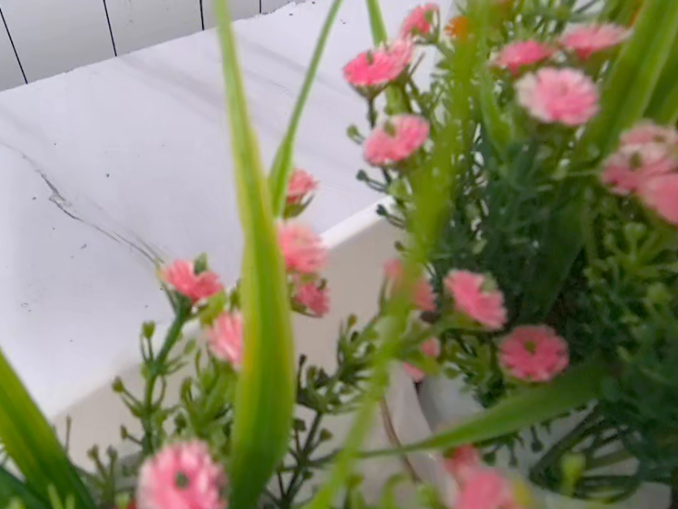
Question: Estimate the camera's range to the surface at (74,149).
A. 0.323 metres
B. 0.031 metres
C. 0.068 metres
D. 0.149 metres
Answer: A. 0.323 metres

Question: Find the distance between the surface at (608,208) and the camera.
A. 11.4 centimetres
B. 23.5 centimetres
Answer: A. 11.4 centimetres

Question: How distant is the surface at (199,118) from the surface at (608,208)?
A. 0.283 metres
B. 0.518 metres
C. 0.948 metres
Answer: A. 0.283 metres

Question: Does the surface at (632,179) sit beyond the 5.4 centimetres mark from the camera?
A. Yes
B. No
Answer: A. Yes

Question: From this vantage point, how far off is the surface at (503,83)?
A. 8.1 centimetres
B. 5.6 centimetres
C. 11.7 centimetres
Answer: C. 11.7 centimetres

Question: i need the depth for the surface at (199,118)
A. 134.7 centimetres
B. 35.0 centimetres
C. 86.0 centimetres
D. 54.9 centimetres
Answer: B. 35.0 centimetres

